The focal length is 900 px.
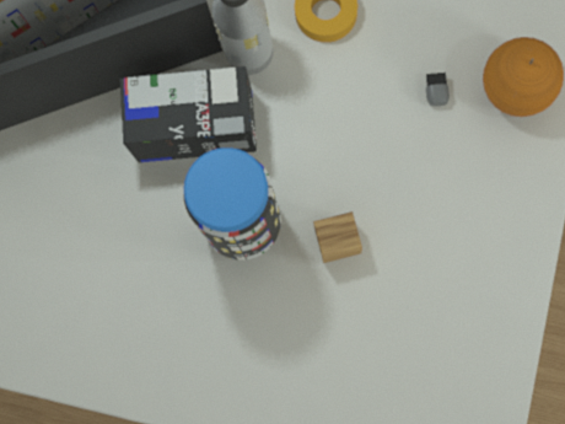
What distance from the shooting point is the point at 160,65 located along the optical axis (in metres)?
0.96

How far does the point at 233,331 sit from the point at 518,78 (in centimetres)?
37.7

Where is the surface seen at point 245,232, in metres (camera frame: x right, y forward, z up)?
(-0.033, 0.802, -0.019)

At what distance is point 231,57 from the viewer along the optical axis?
93.4 cm

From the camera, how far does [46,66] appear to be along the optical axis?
0.87m

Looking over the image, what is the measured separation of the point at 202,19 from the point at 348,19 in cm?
16.3

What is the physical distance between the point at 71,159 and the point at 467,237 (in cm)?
42.3

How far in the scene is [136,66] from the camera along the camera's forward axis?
0.94m

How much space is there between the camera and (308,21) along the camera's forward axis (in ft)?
3.15

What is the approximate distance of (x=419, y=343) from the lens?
89.7 centimetres

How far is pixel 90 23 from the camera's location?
0.99m

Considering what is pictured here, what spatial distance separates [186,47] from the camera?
0.94 metres

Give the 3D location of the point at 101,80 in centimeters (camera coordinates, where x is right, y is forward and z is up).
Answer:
(-18.8, 94.3, 13.6)
